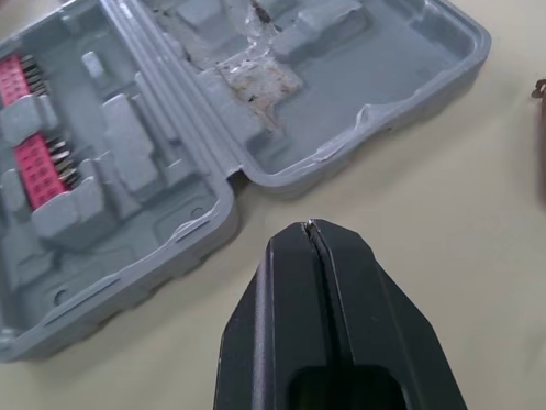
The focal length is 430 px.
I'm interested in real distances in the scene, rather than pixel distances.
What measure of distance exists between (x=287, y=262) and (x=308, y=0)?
0.716ft

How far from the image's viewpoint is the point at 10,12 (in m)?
0.331

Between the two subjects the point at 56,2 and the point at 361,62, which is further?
the point at 56,2

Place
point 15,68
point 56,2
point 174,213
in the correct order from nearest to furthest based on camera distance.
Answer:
point 174,213
point 15,68
point 56,2

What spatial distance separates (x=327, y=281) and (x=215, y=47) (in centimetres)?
21.5

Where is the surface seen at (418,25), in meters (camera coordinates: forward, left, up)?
(0.219, -0.074, 0.092)

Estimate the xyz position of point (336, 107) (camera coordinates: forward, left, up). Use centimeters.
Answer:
(21.2, -3.1, 4.8)

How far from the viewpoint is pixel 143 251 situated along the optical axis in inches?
7.68

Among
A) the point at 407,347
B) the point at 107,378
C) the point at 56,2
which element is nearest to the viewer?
the point at 407,347

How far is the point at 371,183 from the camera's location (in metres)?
0.193

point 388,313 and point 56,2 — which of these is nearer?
point 388,313

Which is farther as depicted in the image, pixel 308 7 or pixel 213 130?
pixel 308 7

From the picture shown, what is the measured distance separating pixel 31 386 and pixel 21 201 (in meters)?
0.087

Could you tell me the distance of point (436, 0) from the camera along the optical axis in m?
0.204

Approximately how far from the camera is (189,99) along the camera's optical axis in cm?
21.5

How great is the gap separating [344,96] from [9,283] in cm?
18.1

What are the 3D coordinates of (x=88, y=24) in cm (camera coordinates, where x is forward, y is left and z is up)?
(27.1, 11.8, 11.5)

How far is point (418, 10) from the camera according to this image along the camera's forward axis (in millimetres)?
217

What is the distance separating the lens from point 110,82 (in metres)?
0.251

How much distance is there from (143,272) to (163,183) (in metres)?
0.048

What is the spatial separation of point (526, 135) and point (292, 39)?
123mm

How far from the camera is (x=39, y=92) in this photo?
248 mm

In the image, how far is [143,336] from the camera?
0.593 feet
